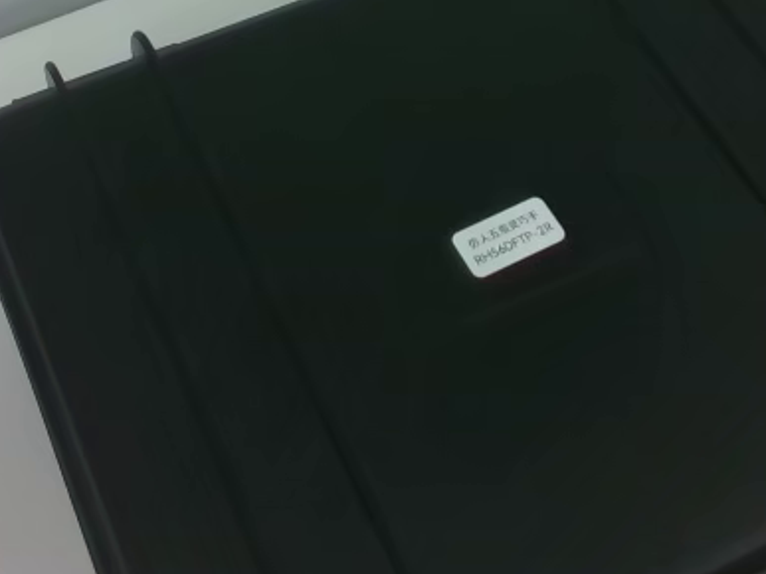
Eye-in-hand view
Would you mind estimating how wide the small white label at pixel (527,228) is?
1.4 cm.
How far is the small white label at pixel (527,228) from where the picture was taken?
33.5 cm.
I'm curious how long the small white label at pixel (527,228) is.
2.8 cm.
